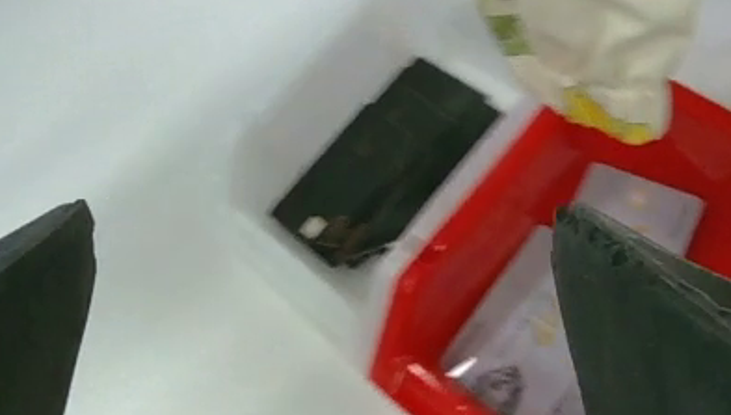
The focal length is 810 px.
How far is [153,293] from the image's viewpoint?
0.46 metres

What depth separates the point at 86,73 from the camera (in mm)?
545

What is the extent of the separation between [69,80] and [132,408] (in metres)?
0.24

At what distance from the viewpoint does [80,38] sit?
0.56 metres

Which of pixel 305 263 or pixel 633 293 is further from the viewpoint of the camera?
pixel 305 263

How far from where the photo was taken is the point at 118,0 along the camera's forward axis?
56.3 cm

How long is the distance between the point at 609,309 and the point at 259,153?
36.8cm

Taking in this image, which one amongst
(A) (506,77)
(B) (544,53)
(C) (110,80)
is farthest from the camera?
(C) (110,80)

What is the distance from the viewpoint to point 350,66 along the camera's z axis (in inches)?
18.94

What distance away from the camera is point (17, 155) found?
20.96 inches

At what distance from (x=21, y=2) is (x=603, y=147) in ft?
1.47

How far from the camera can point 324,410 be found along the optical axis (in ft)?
1.34

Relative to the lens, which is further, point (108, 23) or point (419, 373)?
point (108, 23)

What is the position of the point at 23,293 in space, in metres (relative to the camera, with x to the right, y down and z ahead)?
(-0.049, 0.012, 0.114)

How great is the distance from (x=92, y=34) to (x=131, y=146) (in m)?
0.11

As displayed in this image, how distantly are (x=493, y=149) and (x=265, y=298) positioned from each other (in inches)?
6.29

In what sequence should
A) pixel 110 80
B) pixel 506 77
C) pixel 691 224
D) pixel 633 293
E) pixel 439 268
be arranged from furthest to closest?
pixel 110 80 > pixel 506 77 > pixel 691 224 > pixel 439 268 > pixel 633 293

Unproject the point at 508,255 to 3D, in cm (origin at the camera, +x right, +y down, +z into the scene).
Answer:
(6.8, 2.2, 39.1)

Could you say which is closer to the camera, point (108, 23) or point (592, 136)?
point (592, 136)

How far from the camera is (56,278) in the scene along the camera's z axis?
128 millimetres

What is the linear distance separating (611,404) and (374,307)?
23.7 cm

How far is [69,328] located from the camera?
5.29 inches

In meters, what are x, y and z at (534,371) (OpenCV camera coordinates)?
(0.076, 0.073, 0.376)
